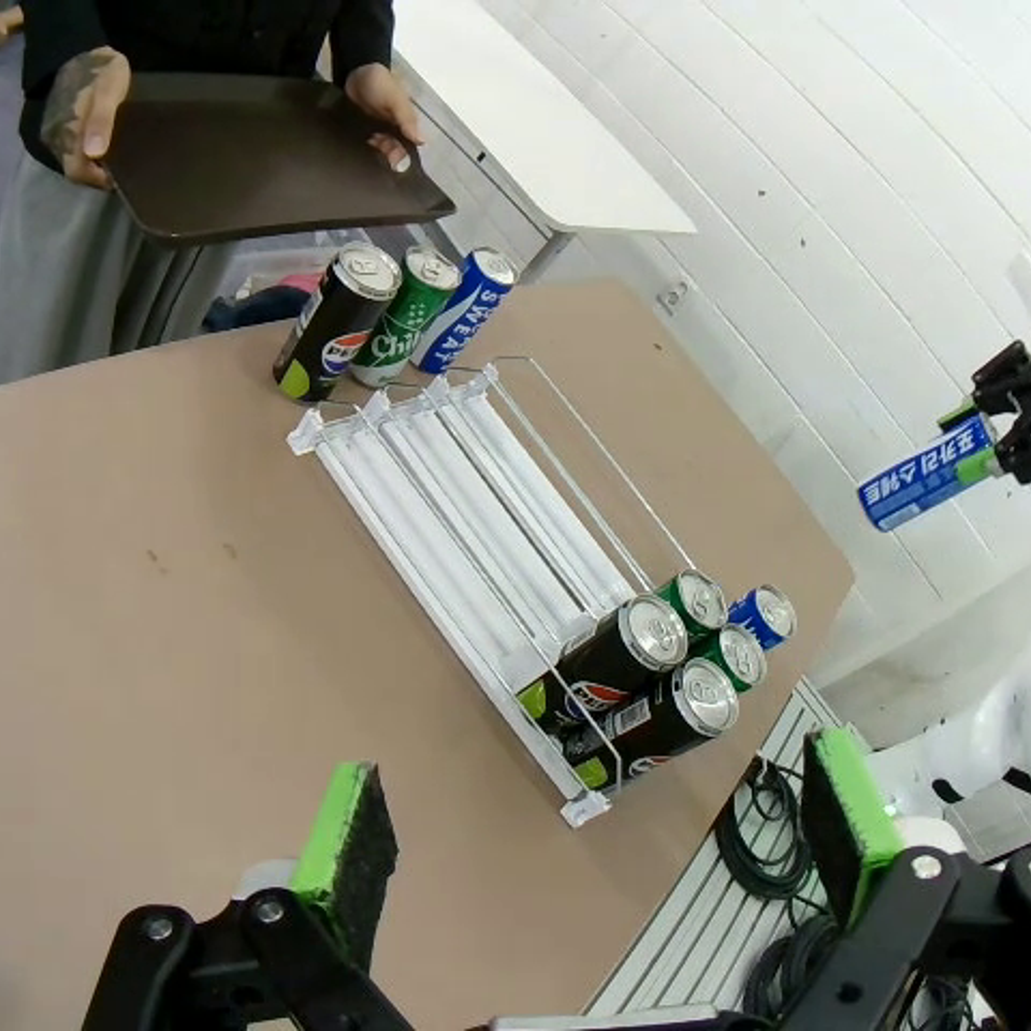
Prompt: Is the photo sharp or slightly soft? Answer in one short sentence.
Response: The photo is slightly soft, though the main objects are still clear.

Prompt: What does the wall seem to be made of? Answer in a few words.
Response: White-painted blocks or panels

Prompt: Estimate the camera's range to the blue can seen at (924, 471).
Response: about 24.3 inches

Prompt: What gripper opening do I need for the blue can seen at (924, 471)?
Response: about 1.8 inches

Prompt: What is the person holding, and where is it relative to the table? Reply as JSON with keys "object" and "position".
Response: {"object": "dark brown tray", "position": "beyond the table's far edge, held in both hands"}

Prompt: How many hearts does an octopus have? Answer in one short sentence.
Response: An octopus has three hearts.

